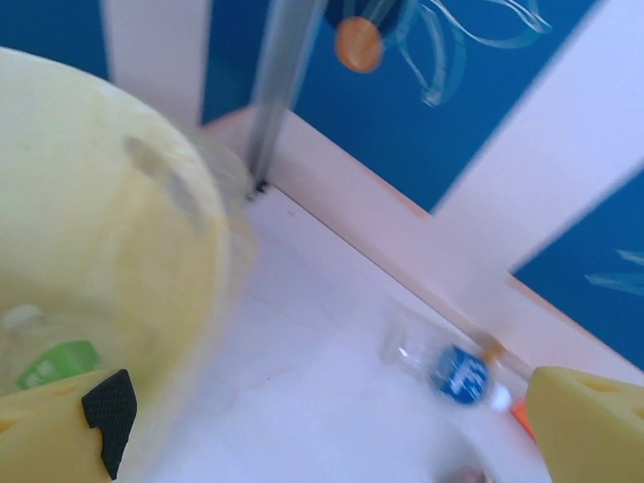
How far must the fingertips go to be at the green-labelled bottle? I need it in cm. Roughly is fine. Spell it out.
Thirty-three centimetres
